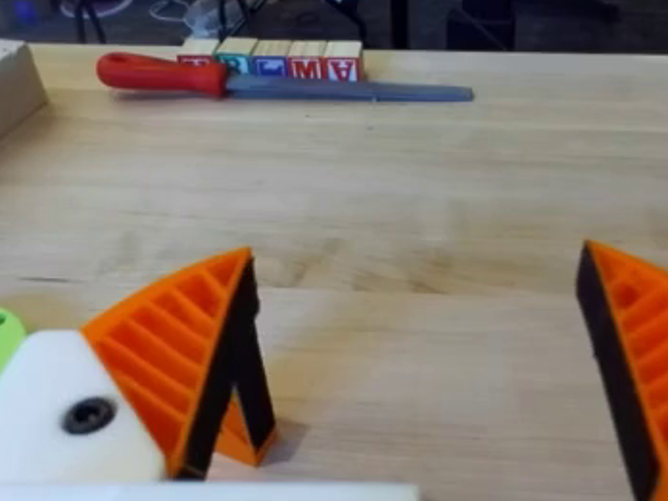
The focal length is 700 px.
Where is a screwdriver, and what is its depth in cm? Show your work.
Position in the image: (137, 71)
Opposite edges: (96, 67), (426, 101)
Size in pixels = sqrt((426 - 96)**2 + (101 - 67)**2) = 332 px
Real size ~ 26.8 cm
Depth = focal length * real size / size in pixels = 700 * 26.8 / 332 = 56.5 cm
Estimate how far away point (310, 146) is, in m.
0.522
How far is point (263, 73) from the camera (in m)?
0.584
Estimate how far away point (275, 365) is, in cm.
36.3
